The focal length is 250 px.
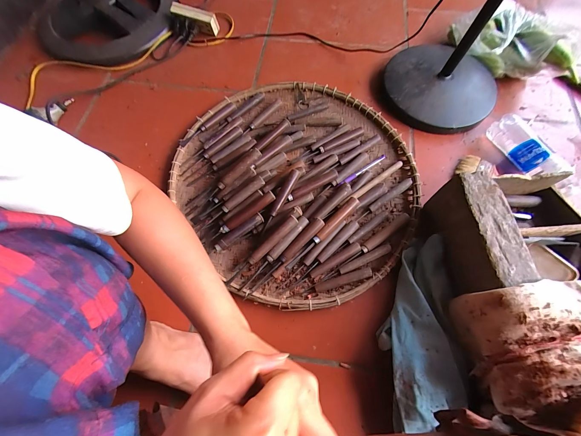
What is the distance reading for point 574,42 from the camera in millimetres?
539

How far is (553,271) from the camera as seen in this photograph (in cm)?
42.9

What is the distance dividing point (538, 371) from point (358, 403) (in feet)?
0.79

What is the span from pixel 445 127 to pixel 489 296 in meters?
0.41

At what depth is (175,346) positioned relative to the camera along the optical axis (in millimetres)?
403

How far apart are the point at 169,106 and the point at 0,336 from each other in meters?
0.69

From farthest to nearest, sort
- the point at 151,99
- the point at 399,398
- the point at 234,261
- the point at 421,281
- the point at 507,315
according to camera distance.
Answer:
the point at 151,99
the point at 234,261
the point at 421,281
the point at 399,398
the point at 507,315

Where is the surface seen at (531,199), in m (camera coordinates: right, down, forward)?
(0.462, -0.035, 0.487)

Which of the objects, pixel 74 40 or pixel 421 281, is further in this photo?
pixel 74 40

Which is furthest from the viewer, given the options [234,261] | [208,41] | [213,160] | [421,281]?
[208,41]

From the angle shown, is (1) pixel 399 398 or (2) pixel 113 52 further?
(2) pixel 113 52

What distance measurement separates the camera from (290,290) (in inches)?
18.73

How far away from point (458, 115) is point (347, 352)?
0.57 metres

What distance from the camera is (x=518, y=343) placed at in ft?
1.03

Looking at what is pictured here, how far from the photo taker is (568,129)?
615 mm

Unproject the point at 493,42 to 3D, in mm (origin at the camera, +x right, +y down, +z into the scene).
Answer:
(505, -437, 632)

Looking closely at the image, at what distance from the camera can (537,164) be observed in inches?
20.84

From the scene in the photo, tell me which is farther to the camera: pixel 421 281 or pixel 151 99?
pixel 151 99

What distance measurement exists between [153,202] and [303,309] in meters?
0.30

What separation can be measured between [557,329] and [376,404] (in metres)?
0.26

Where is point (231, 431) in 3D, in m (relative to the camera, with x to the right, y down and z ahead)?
(-0.030, 0.108, 0.129)

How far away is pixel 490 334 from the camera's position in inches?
13.09

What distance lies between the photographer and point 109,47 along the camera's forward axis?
2.337ft
